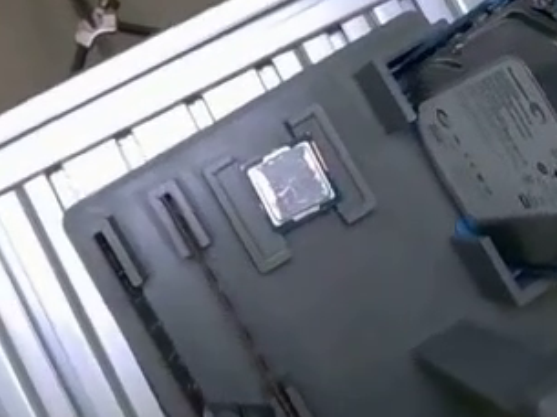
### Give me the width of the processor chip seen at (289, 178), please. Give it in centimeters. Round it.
3 centimeters.

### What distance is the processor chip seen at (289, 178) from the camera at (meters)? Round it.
0.34 meters.

